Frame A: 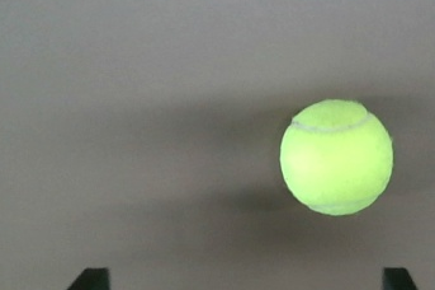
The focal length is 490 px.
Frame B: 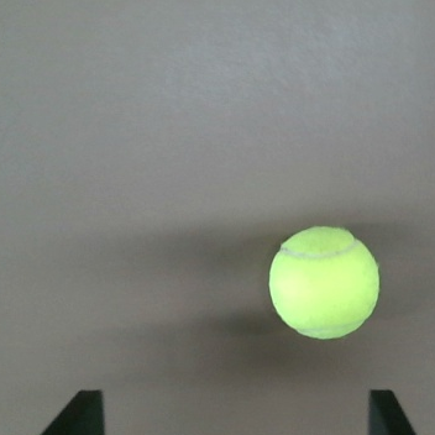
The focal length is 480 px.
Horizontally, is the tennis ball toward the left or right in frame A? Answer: right
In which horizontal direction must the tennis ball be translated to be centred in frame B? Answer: left
